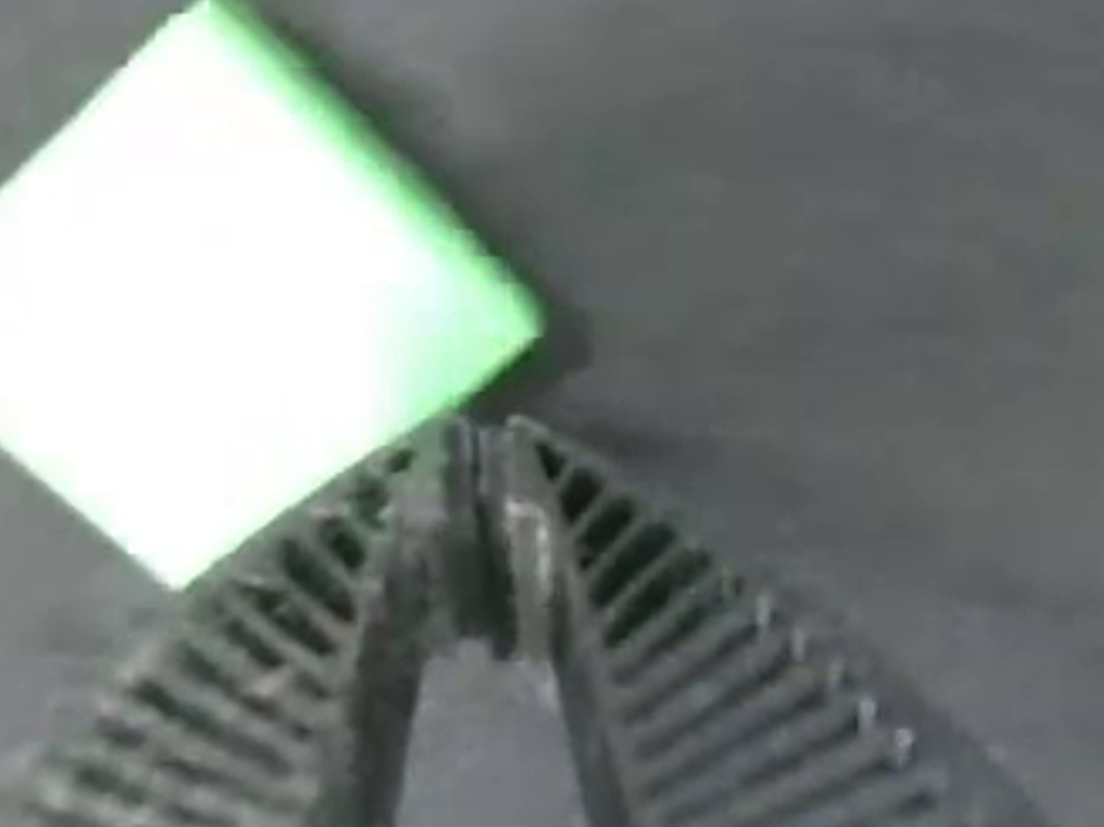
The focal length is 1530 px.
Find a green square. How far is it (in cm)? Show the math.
Position in the image: (214, 288)
Edge pixels: (42, 482), (388, 146)
Span in the image = √((388 − 42)² + (482 − 146)²) = 482 px
Real span ≈ 3.9 cm
Depth = focal length × real span / span in the image = 1530 × 3.9 / 482 = 12.4 cm
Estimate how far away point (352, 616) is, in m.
0.102
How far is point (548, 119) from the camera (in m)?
0.122
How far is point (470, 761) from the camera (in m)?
0.133
